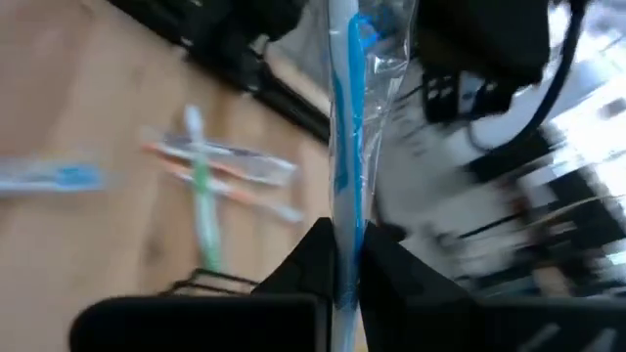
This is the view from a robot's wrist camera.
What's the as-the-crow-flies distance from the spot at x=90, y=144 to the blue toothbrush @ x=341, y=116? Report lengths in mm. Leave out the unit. 276
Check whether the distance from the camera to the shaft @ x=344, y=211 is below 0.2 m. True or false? true
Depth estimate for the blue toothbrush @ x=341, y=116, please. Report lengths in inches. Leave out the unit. 3.1
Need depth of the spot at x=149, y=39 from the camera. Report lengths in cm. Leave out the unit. 38.8
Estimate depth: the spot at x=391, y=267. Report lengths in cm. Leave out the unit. 7.0
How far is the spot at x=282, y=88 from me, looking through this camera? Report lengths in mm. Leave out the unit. 549
